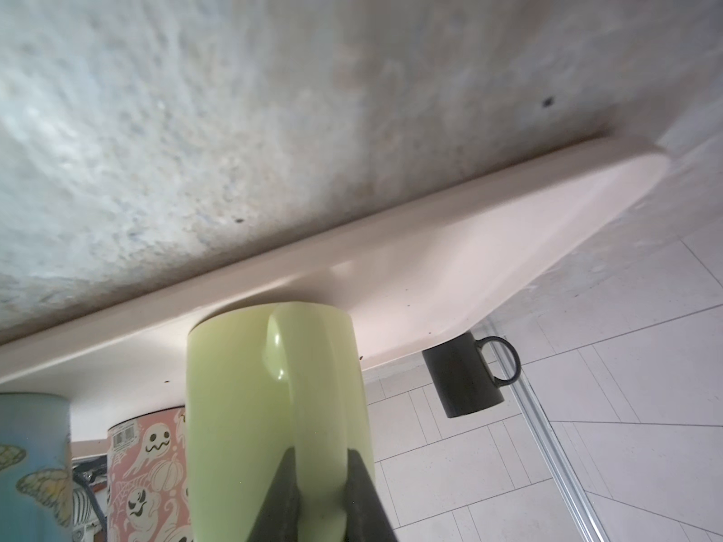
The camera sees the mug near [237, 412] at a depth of 9 centimetres.
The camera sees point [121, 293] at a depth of 9 centimetres.
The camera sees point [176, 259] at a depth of 8 centimetres.
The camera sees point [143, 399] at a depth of 19 centimetres.
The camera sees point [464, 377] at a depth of 45 centimetres.
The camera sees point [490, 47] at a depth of 7 centimetres.
